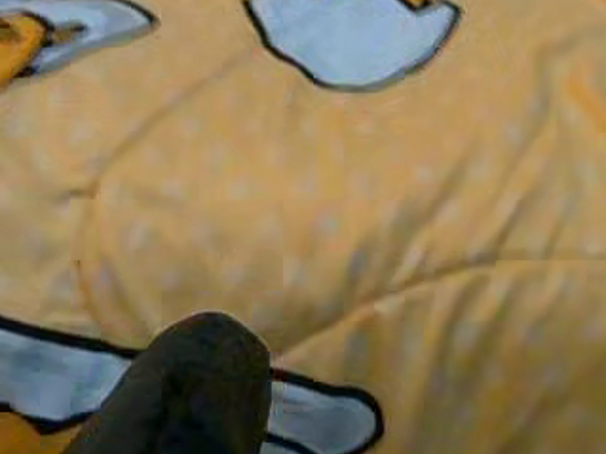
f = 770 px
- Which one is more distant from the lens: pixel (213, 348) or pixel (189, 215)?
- Pixel (189, 215) is deeper.
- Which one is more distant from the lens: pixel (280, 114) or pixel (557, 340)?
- Pixel (280, 114) is deeper.
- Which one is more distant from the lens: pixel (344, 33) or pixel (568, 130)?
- Pixel (344, 33) is deeper.
